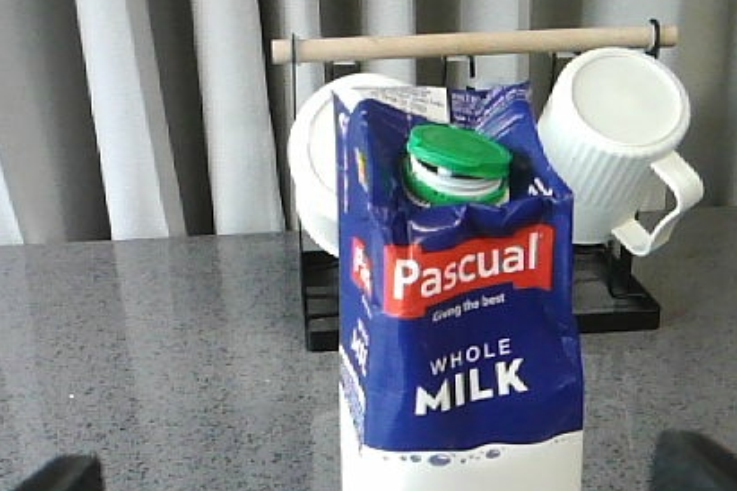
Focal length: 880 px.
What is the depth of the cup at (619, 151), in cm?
51.5
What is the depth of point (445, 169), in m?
0.24
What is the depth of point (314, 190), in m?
0.47
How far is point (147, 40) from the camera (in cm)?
66.1
